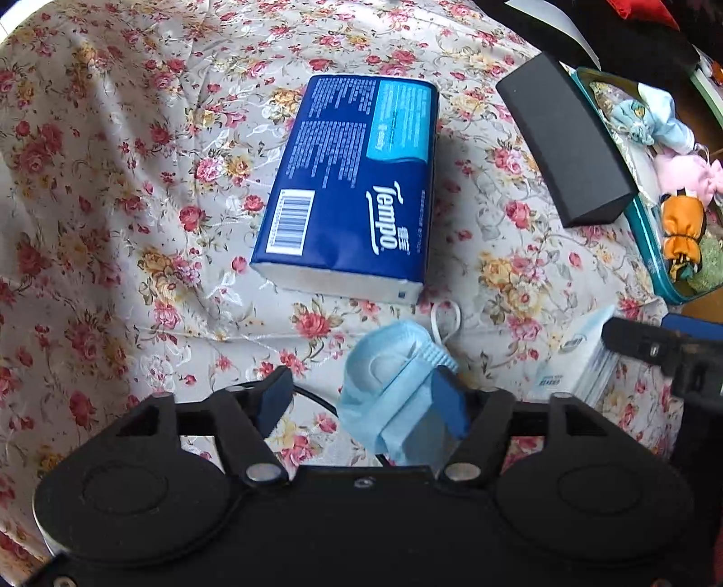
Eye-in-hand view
Prompt: What distance separates the spot at pixel x=610, y=179 from the camera?
Response: Roughly 7.3 inches from the viewpoint.

Prompt: What's the extra depth of the spot at pixel x=376, y=300 beyond the spot at pixel x=401, y=275?
Response: The spot at pixel x=376, y=300 is farther by 1.9 inches.

Prompt: depth of the spot at pixel x=532, y=361
Response: I'd estimate 8.0 inches.

Prompt: I want to know how far the spot at pixel x=279, y=124 is from the camera.
Response: Maybe 10.2 inches.

Prompt: What is the Euclidean distance between the spot at pixel x=610, y=179 and the spot at pixel x=401, y=275?
Response: My estimate is 7.0 inches.

